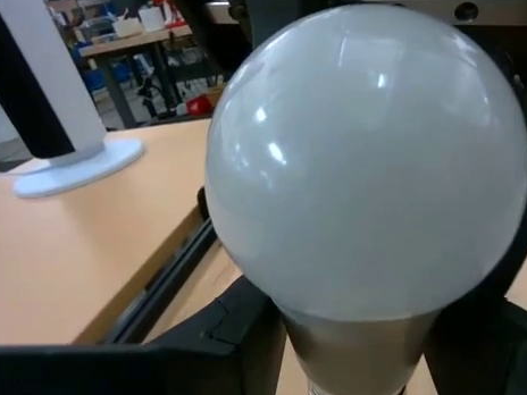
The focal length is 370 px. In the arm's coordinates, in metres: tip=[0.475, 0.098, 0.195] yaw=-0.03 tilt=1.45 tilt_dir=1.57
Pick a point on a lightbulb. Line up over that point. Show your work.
Lightbulb: at (369, 162)
Going straight down, the gripper lands: below the image
Error right in the image ≈ 0.006 m
Error up in the image ≈ -0.043 m (measured parallel to the ground, though from here the point appears above the landing spot)
Image right, in the arm's axes = (cos(yaw), sin(yaw)) = (cos(-0.03), sin(-0.03)) = (1.000, -0.030)
Image up, in the arm's axes = (-sin(yaw), cos(yaw)) = (0.030, 1.000)
Move = error right × image right + error up × image up = 0.006 × (1.000, -0.030) + (-0.043) × (0.030, 1.000) = (0.005, -0.043) m
New position = tip + move = (0.475, 0.098) + (0.005, -0.043) = (0.480, 0.055) m
Length of the move = √(0.005² + (-0.043)²) = 0.043 m
Lined up before the move (within 0.02 m)? 0.043 ≥ 0.02, so no
